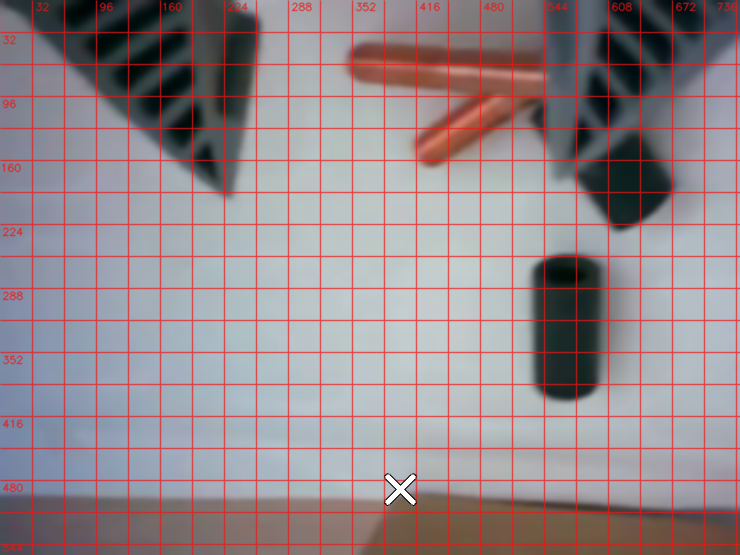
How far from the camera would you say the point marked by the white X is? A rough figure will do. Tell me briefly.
The camera is separated from the point marked by the white X by 25 cm.

